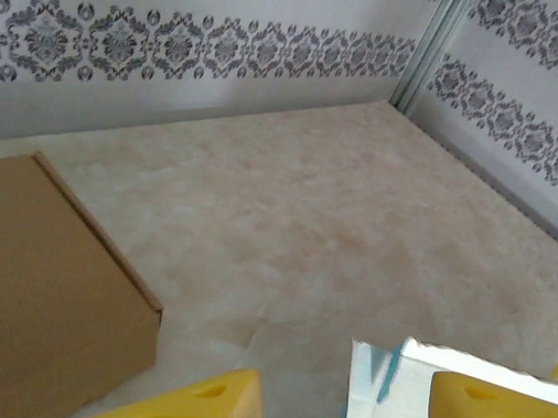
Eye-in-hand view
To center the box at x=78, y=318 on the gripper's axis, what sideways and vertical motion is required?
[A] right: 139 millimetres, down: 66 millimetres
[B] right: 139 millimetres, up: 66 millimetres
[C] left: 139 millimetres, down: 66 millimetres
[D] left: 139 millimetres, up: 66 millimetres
C
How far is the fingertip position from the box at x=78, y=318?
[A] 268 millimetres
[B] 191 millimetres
B
